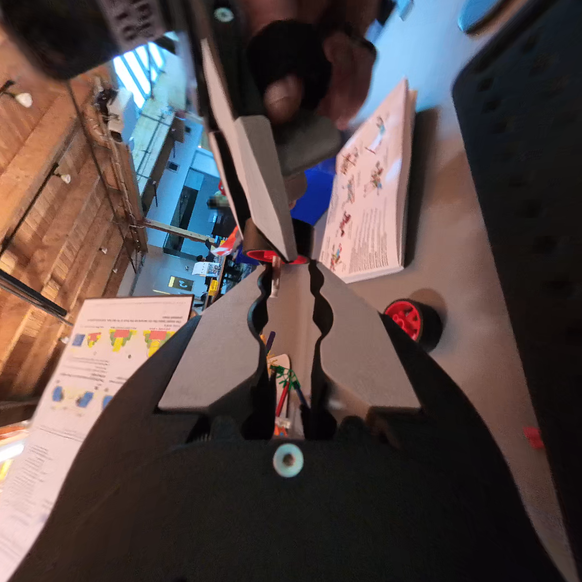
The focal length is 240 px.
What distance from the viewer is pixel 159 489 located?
45 mm

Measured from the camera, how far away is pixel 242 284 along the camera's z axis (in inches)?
4.40

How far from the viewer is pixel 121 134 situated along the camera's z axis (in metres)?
3.74

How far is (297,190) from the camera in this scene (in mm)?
180

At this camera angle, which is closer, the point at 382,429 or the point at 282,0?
the point at 382,429

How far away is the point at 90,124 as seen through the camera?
3888 mm

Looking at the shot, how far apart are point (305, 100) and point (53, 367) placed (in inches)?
275.57

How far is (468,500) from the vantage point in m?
0.04

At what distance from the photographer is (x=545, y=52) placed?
5.46 inches

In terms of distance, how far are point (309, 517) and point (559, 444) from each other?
125mm

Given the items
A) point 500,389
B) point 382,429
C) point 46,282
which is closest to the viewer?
point 382,429

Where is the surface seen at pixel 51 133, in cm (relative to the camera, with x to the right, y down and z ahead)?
(-318.7, -209.4, 324.7)

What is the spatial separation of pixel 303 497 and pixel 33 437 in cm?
60.3

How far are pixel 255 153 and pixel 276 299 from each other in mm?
450

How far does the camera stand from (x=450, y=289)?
0.590 feet

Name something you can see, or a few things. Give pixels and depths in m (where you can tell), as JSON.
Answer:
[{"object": "open book", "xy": [368, 195], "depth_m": 0.272}, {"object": "instruction sheet", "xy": [94, 362], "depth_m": 0.428}, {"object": "short pale rod", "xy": [275, 280]}]

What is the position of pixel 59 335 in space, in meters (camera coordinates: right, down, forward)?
(-4.517, 0.867, 4.766)

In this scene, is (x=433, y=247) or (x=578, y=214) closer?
(x=578, y=214)
